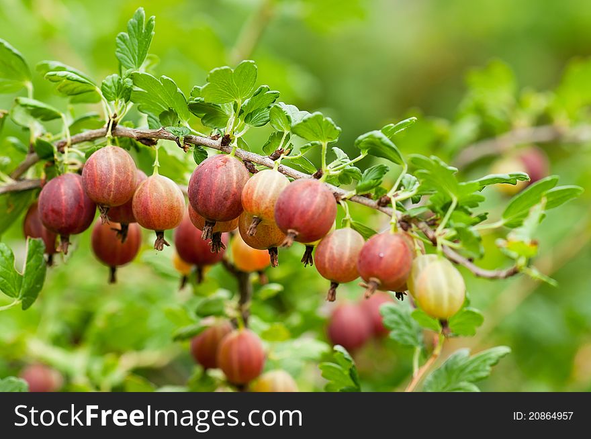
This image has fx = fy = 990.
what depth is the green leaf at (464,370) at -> 35.1cm.
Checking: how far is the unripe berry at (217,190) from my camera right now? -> 28.5cm.
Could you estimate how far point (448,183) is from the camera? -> 28.0cm.
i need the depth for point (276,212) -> 27.8cm.
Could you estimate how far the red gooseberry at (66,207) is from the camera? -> 30.7cm.
